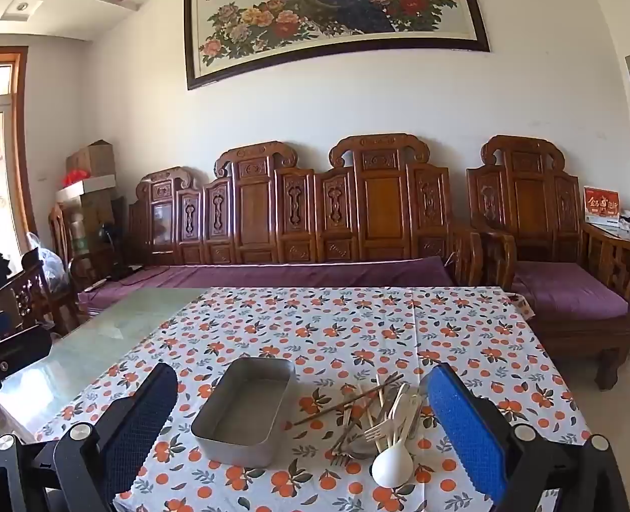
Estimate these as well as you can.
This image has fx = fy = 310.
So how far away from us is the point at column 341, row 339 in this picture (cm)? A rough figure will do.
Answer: 68 cm
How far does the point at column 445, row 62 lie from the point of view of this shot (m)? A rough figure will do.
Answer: 1.32 m
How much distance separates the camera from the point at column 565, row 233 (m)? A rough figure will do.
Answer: 1.25 m
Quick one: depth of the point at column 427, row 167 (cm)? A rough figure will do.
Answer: 146 cm
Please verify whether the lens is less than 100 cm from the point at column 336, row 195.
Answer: No
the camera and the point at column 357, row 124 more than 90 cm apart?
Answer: Yes
